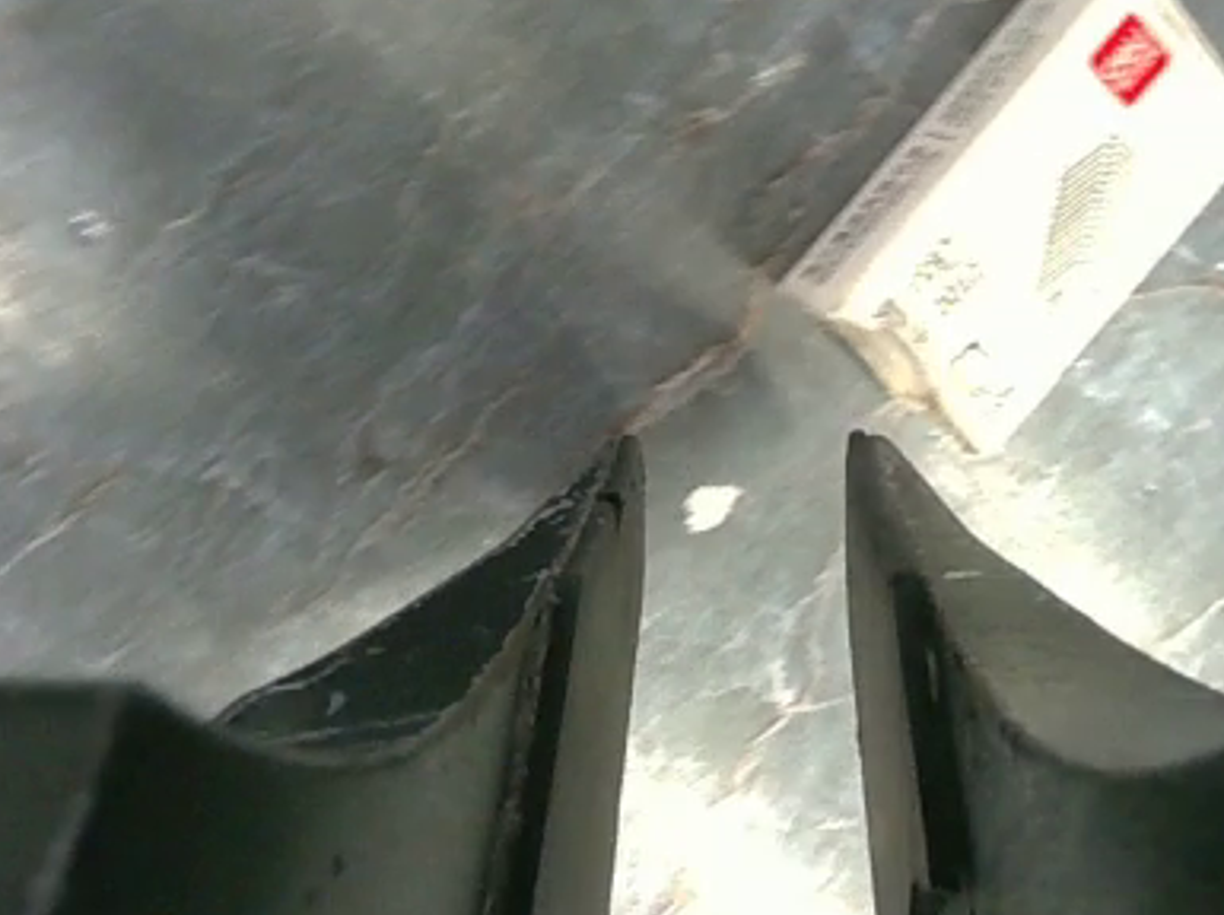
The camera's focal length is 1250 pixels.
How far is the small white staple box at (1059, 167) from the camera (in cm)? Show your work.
Physical size ≈ 5.5 cm
Endpoints: (881, 376), (1187, 19)
Apparent size = √((1187 - 881)² + (376 - 19)²) = 470 px
Distance = focal length × physical size / apparent size = 1250 × 5.5 / 470 = 14.6 cm
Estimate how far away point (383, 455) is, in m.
0.14
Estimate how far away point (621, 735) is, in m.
0.14
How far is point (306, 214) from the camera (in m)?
0.13
